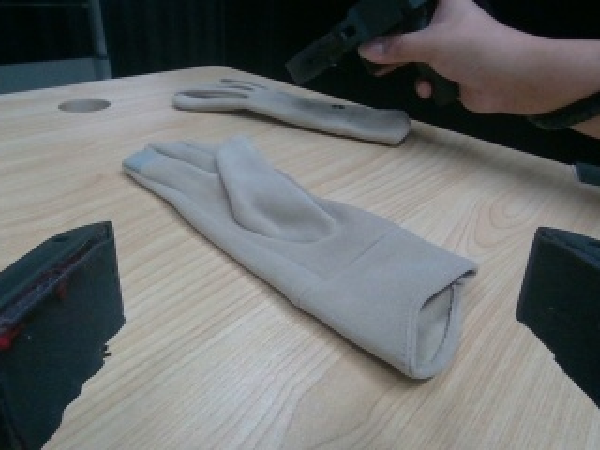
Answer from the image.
- How much extra depth does point (34, 70) have over point (214, 330) in inches? No need to be exact.
- about 45 inches
- Would you say point (152, 302) is behind point (469, 405), depth-wise, from the camera's view?
- yes
- Would you say point (89, 98) sits under 30 inches away from the camera?
- yes
- Point (306, 149) vs point (59, 55): is the first one nearer the camera?
- yes
- Measure how far point (214, 330) and point (306, 149) are from each other. [inches] No need to be exact.
- about 9 inches
